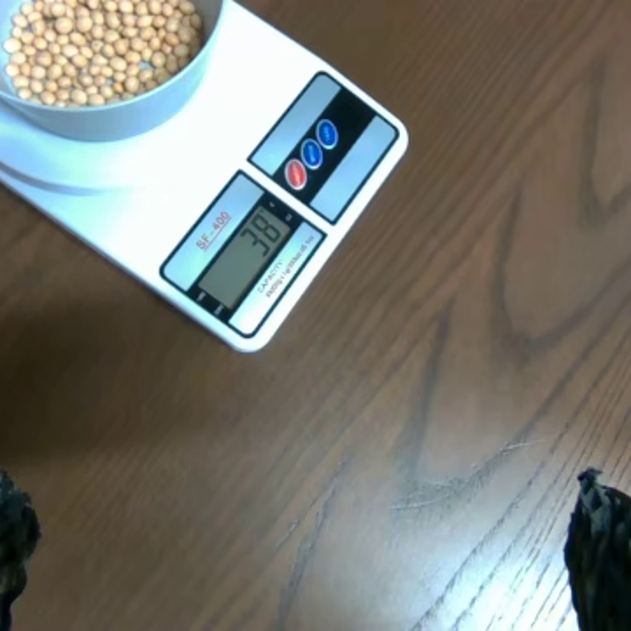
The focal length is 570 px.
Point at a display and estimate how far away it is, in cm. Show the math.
Location: (263, 233)
Opposite edges: (214, 296), (276, 216)
Span in pixels = sqrt((276 - 214)^2 + (296 - 216)^2) = 101 px
Real span ≈ 5.1 cm
Distance = focal length * real span / span in pixels = 570 * 5.1 / 101 = 28.8 cm
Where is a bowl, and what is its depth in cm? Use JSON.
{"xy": [132, 116], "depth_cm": 23.5}
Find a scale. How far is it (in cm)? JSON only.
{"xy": [218, 202], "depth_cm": 28.0}
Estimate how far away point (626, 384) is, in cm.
30.7
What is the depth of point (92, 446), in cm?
26.9
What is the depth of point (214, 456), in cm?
27.4
